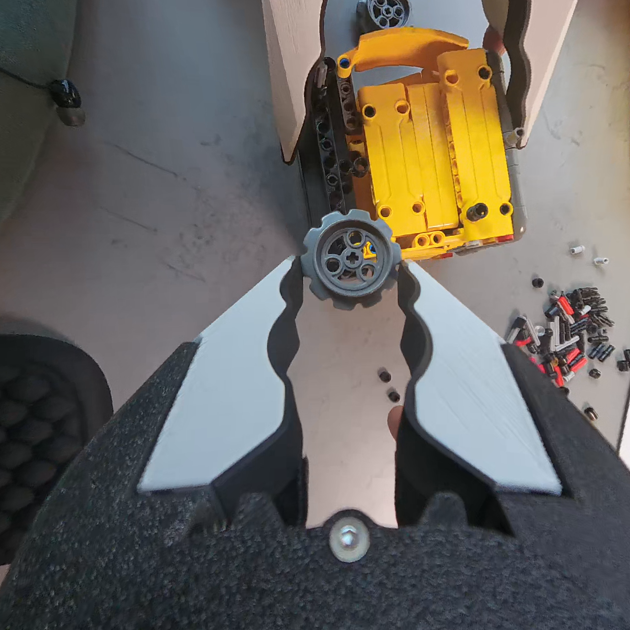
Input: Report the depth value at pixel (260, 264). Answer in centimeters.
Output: 24.9 cm
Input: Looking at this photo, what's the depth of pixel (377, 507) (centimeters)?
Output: 27.1 cm
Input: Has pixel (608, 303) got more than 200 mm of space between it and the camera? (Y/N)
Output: Y
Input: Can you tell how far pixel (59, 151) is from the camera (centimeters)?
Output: 23.0 cm
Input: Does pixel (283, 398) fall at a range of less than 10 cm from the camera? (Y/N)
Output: Y
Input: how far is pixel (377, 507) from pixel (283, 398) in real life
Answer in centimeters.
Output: 23.4 cm
